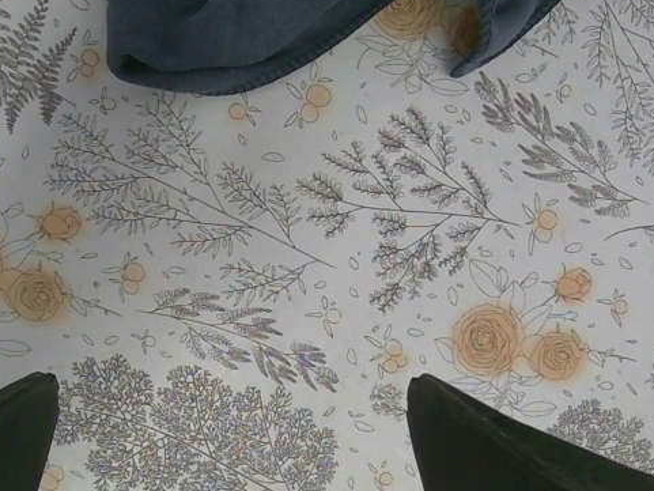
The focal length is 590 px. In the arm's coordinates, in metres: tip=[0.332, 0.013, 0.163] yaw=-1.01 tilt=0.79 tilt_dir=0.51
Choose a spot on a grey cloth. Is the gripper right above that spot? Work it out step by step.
Grey cloth: at (208, 37)
Going straight down, the gripper lands at: (220, 324)
Gap right in the image ≈ -0.006 m
Gap up in the image ≈ 0.136 m
Image right, in the arm's axes = (cos(yaw), sin(yaw)) = (cos(-1.01), sin(-1.01)) = (0.532, -0.847)
Image up, in the arm's axes = (-sin(yaw), cos(yaw)) = (0.847, 0.532)
Move = gap right × image right + gap up × image up = -0.006 × (0.532, -0.847) + 0.136 × (0.847, 0.532) = (0.112, 0.077) m
Target = tip + move = (0.332, 0.013) + (0.112, 0.077) = (0.444, 0.090) m
Distance to move = √(0.112² + 0.077²) = 0.136 m
Lined up (within 0.02 m)? 0.136 ≥ 0.02, so no
